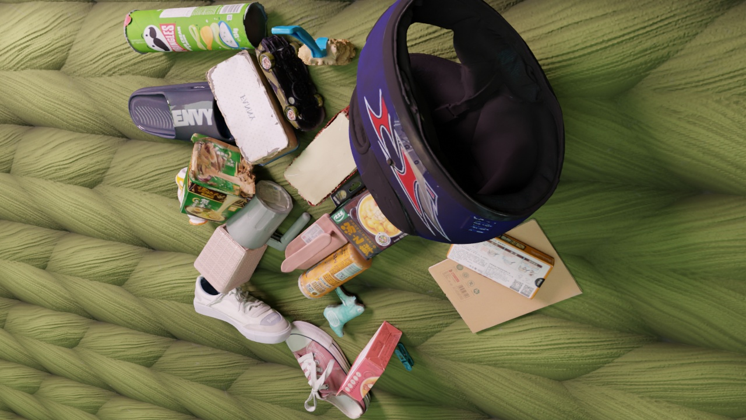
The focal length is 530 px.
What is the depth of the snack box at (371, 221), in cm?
90.6
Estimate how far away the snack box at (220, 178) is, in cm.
92.7
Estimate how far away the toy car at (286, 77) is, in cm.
84.2
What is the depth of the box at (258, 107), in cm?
85.7
